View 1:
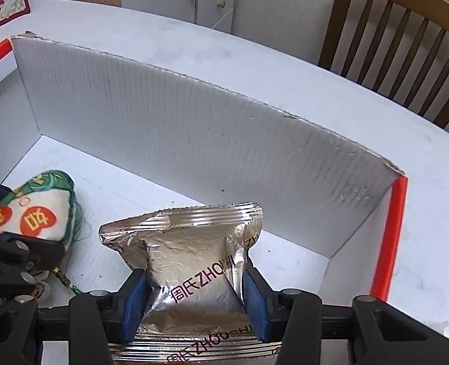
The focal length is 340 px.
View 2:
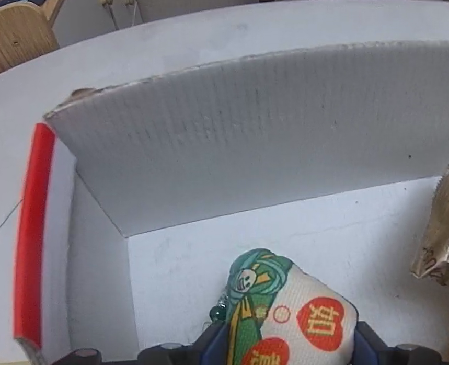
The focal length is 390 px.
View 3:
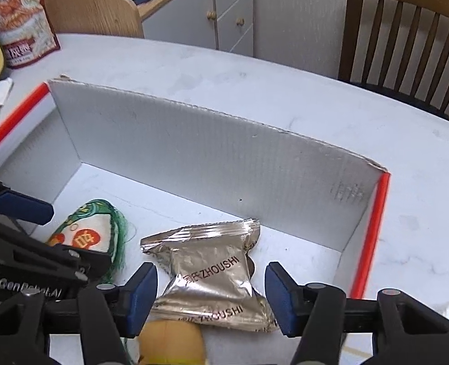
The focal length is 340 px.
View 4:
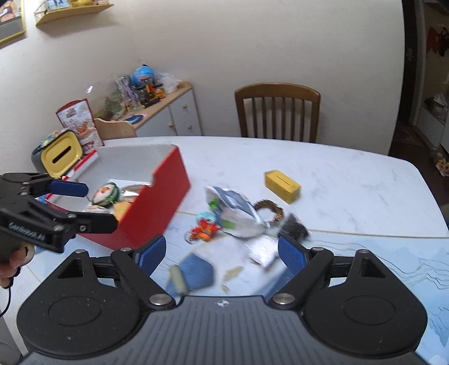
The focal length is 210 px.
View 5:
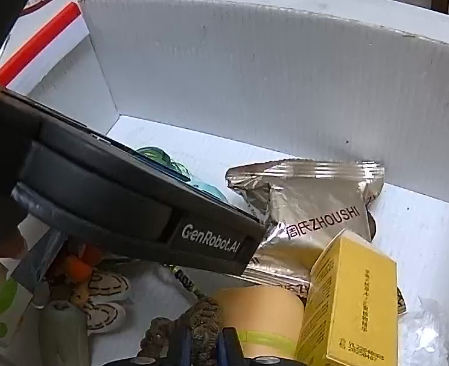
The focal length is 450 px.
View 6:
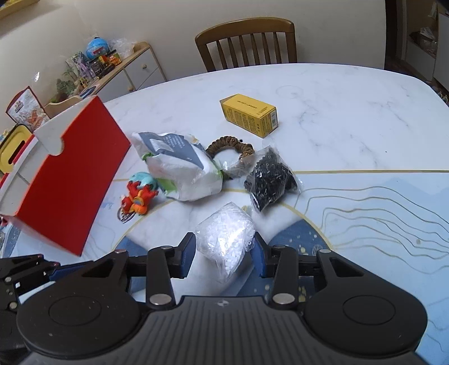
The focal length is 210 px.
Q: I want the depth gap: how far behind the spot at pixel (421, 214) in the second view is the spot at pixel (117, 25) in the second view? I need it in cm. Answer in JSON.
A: {"estimate_cm": 48.7}
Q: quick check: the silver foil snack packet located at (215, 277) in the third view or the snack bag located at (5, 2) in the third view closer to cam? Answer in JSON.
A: {"estimate": "silver foil snack packet"}
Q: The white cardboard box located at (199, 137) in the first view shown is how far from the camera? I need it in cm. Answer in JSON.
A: {"estimate_cm": 20.9}
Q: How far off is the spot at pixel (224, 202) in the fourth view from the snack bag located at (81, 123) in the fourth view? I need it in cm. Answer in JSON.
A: {"estimate_cm": 68.5}
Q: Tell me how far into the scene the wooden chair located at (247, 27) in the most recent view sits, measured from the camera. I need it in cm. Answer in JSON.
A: {"estimate_cm": 71.8}
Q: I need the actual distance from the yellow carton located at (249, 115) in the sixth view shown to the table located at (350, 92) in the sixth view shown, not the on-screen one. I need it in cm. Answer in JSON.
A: {"estimate_cm": 18.8}
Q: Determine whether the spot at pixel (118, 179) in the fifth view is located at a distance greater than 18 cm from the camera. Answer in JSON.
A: {"estimate": false}
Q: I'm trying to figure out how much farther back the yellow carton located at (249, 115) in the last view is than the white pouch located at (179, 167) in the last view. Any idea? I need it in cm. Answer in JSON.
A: {"estimate_cm": 5.9}
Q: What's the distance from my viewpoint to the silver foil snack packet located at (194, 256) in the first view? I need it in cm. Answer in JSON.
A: {"estimate_cm": 14.0}
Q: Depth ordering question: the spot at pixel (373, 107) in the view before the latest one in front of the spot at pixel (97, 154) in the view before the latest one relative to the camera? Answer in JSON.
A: {"estimate": false}
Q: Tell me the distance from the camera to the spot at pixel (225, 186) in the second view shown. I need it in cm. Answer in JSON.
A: {"estimate_cm": 21.3}
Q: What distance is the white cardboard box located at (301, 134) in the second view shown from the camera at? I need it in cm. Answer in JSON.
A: {"estimate_cm": 18.9}
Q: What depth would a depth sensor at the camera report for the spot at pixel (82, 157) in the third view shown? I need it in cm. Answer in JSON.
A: {"estimate_cm": 33.1}
